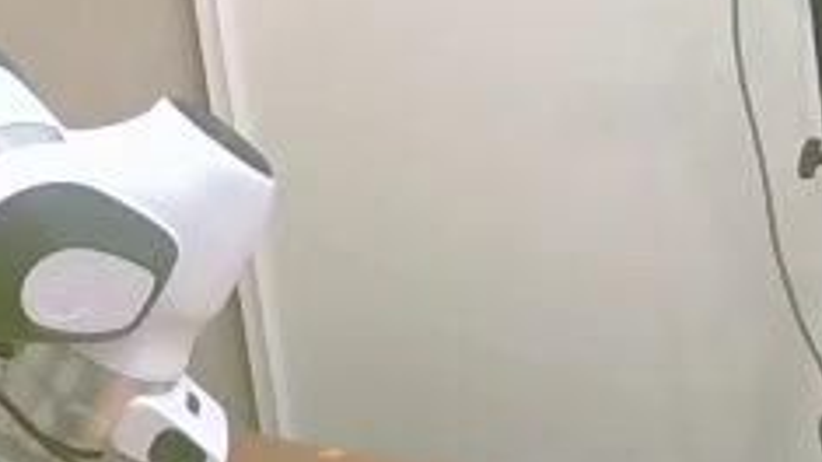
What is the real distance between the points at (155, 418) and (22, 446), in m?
0.08
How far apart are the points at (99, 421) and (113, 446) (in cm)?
1.8
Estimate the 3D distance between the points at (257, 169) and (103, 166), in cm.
8.4
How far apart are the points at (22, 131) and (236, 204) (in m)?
0.11
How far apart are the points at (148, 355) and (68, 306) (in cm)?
8.0
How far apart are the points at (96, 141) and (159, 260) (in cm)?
6.4
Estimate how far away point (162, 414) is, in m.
0.72
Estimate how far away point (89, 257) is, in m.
0.63
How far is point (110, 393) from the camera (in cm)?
70.5
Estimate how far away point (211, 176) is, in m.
0.67
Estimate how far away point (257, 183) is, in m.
0.69
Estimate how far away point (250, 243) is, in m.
0.70
